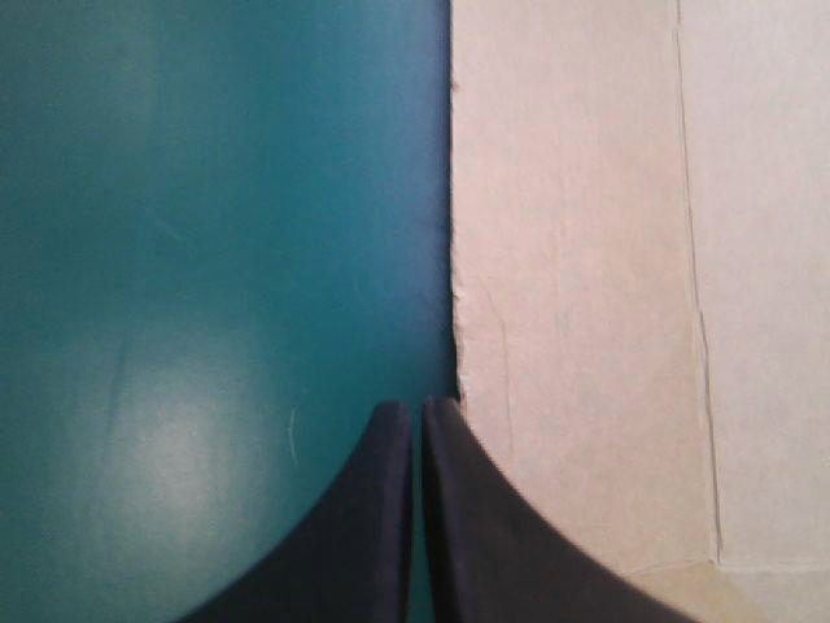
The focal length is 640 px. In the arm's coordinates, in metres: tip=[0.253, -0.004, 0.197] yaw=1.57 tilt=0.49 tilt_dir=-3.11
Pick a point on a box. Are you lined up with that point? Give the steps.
Box: at (584, 287)
Spot straight below the gripper: (422, 403)
Error right in the picture ≈ 0.064 m
Error up in the picture ≈ 0.042 m
Picture right, in the arm's axes = (cos(yaw), sin(yaw)) = (cos(1.57), sin(1.57)) = (0.001, 1.000)
Picture up, in the arm's axes = (-sin(yaw), cos(yaw)) = (-1.000, 0.001)
Move = error right * picture right + error up * picture up = 0.064 * (0.001, 1.000) + 0.042 * (-1.000, 0.001) = (-0.042, 0.064) m
Target = tip + move = (0.253, -0.004) + (-0.042, 0.064) = (0.211, 0.060) m
Distance to move = sqrt((-0.042)^2 + 0.064^2) = 0.077 m
Lined up (within 0.02 m)? 0.077 >= 0.02, so no
